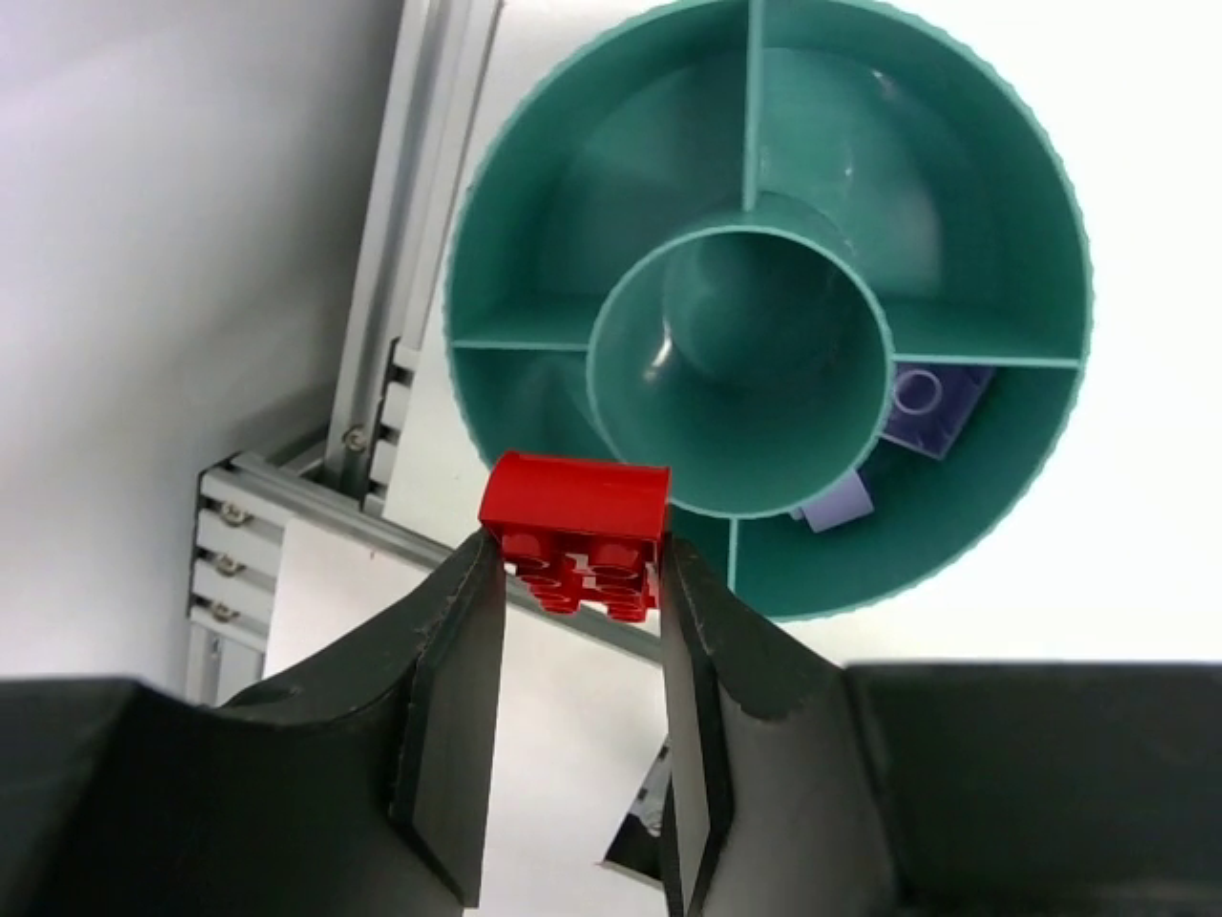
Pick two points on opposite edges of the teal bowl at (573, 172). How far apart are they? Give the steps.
Physical span ≈ 14.5 cm
Edge pixels: (503, 132), (1058, 434)
Apparent span = √((1058 − 503)² + (434 − 132)²) = 632 px
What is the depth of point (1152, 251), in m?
0.23
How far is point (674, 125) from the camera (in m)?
0.23
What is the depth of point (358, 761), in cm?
6.3
